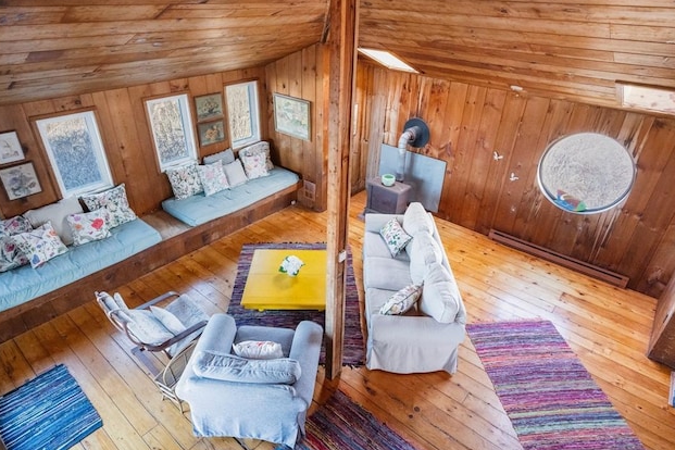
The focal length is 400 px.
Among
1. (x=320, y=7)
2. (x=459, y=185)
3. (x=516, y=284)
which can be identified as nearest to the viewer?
(x=320, y=7)

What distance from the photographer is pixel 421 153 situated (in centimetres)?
544

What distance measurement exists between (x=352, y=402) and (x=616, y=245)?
3.38m

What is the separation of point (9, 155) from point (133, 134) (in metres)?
1.12

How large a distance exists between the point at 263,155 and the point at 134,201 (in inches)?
69.5

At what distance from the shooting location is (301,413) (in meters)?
2.59

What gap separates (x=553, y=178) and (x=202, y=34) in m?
3.89

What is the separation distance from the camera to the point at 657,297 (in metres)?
4.25

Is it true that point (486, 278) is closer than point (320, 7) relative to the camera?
No

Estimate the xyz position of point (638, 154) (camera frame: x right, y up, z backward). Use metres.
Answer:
(2.97, 0.69, -3.93)

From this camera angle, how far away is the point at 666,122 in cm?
372

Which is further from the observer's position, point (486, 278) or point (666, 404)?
point (486, 278)

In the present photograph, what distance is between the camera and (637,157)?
3.94m

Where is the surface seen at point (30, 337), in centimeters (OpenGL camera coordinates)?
(-273, -100, -352)

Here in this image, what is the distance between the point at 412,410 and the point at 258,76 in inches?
173

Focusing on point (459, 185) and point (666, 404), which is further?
point (459, 185)

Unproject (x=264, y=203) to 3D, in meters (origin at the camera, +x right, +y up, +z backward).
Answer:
(-0.97, 0.28, -5.26)

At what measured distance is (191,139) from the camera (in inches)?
193

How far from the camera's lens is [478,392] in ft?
10.4

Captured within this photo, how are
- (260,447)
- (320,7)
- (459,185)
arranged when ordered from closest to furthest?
(260,447), (320,7), (459,185)

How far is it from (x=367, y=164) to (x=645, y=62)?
3937mm

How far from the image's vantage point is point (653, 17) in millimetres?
2039

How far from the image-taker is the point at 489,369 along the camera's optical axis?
338 cm
